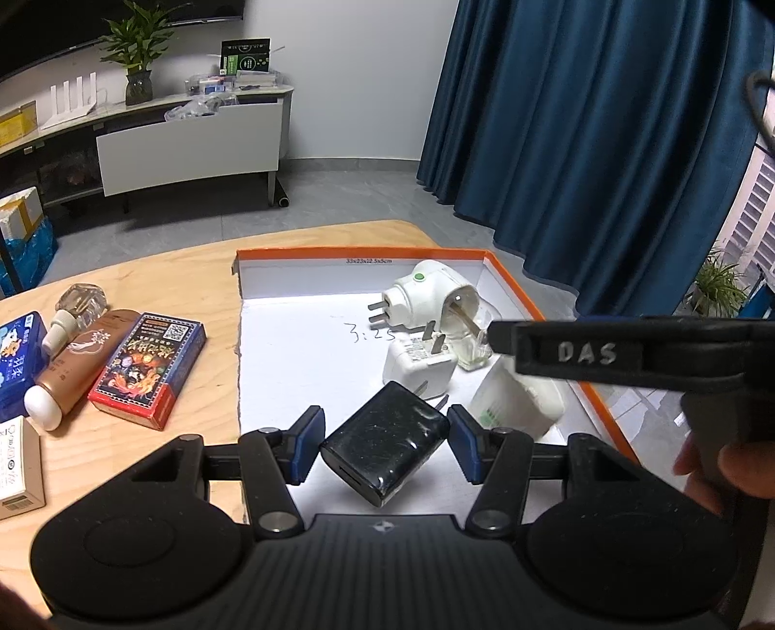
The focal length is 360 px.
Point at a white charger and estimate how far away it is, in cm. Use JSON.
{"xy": [419, 364], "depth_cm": 21.5}
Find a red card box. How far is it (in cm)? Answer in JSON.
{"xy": [146, 371], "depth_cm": 20.0}
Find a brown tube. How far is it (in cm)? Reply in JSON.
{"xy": [78, 364], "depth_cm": 18.3}
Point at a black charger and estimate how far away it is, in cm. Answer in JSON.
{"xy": [385, 448], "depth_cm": 12.6}
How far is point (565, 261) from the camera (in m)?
1.10
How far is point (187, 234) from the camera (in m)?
1.04
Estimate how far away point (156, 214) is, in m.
1.11
